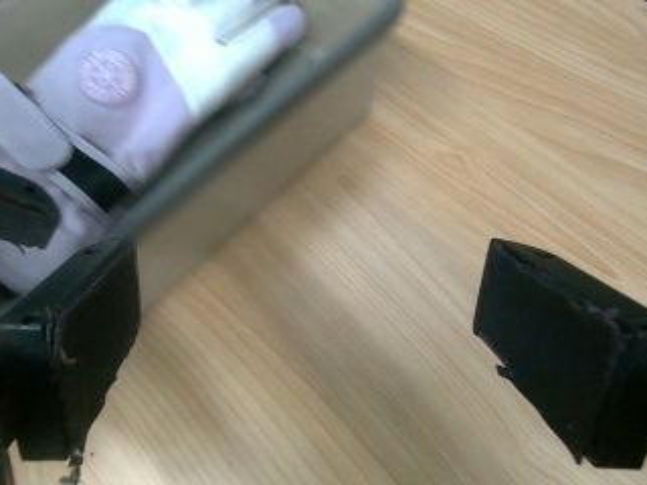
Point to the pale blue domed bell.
This photo doesn't show any pale blue domed bell.
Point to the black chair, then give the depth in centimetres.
I can't find the black chair in this picture.
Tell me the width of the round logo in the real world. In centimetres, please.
2.9 centimeters.
